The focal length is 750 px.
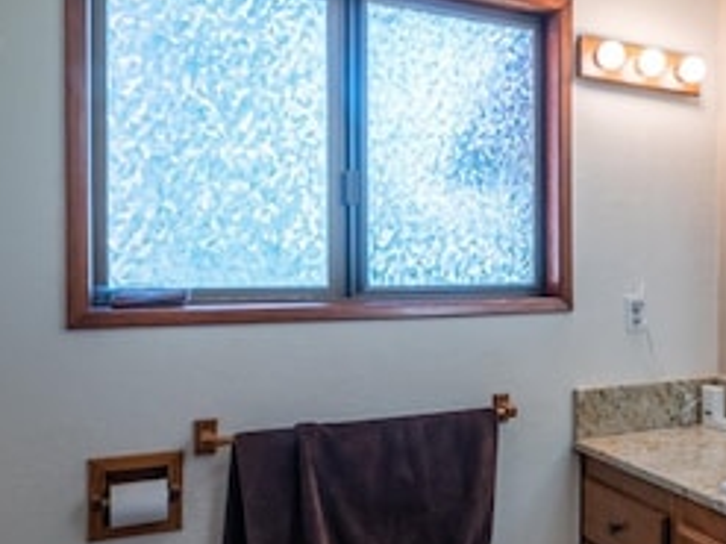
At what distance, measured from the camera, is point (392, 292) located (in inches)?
89.6

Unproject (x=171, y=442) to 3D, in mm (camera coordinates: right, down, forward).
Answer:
(-421, 412, 2022)

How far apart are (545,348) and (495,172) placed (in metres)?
0.57

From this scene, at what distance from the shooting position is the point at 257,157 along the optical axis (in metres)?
2.18

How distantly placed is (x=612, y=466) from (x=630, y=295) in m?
0.56

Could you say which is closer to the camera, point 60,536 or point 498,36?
point 60,536

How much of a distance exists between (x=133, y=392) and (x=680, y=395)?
1.60 metres

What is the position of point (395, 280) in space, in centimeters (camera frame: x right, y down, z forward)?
(12, 3, 228)

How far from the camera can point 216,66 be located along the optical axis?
2.17 metres

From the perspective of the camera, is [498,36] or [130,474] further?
[498,36]

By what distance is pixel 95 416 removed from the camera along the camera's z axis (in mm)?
1988

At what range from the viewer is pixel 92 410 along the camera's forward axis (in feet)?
6.52

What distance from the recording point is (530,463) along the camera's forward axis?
2236 millimetres

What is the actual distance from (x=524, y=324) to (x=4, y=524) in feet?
4.36

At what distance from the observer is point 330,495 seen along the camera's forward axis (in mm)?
2046

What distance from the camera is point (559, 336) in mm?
2259

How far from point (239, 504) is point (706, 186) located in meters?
1.73

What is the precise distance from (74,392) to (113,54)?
2.71 feet

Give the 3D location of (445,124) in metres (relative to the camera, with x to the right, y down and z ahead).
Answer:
(0.27, -0.45, 2.31)

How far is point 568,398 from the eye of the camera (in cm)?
227
